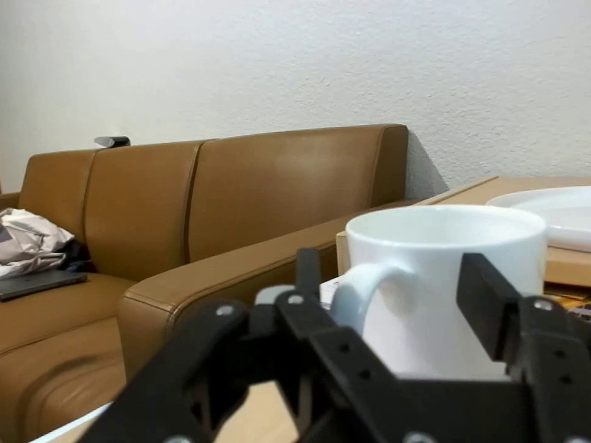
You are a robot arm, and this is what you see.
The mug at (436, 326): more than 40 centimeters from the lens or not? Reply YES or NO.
NO.
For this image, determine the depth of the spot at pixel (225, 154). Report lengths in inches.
48.4 inches.
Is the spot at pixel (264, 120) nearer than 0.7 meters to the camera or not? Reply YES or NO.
NO.
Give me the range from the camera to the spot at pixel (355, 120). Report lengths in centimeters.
109.9 centimeters.
